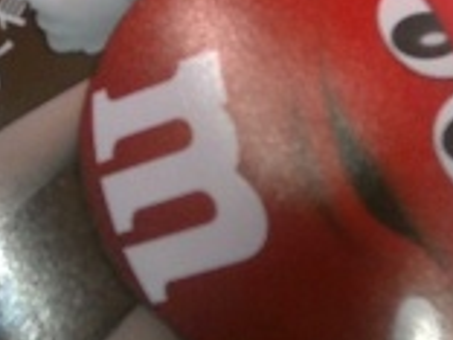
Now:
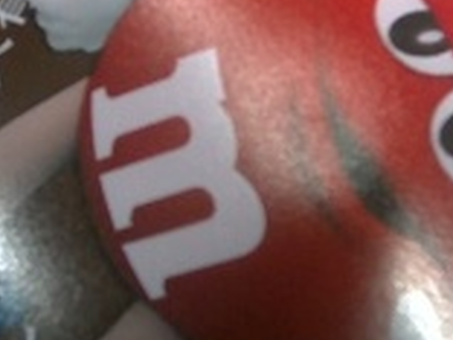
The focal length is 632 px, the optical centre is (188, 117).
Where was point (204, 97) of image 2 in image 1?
moved
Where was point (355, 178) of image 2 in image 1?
moved
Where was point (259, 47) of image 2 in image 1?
moved
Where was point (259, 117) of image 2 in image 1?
moved
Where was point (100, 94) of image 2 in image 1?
moved
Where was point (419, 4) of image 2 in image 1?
moved
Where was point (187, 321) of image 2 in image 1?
moved
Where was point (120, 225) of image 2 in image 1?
moved
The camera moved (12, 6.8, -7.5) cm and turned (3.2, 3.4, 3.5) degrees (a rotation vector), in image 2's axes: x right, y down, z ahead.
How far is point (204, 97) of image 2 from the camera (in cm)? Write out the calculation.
Same point in image 1: it moved, so can't triangulate
Depth by eye ≈ 6.6 cm
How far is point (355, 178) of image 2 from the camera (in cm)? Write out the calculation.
Same point in image 1: it moved, so can't triangulate
Depth by eye ≈ 6.4 cm
